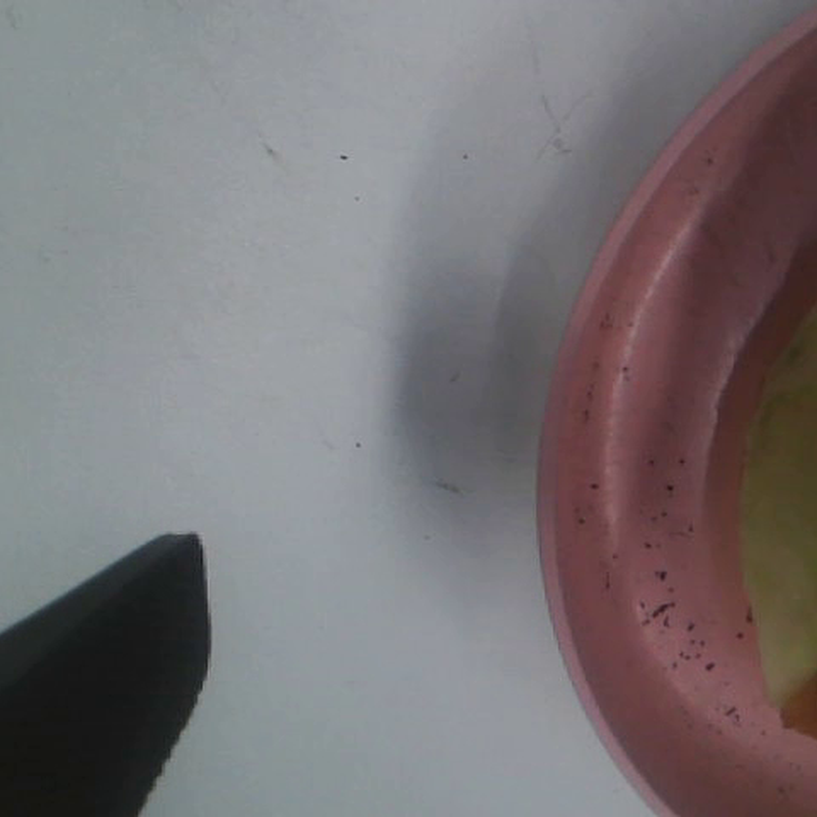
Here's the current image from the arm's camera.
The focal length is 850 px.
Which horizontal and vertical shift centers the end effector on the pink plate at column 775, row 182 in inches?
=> Right: 2.0 inches, up: 1.9 inches
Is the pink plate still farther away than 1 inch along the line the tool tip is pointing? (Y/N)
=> Y
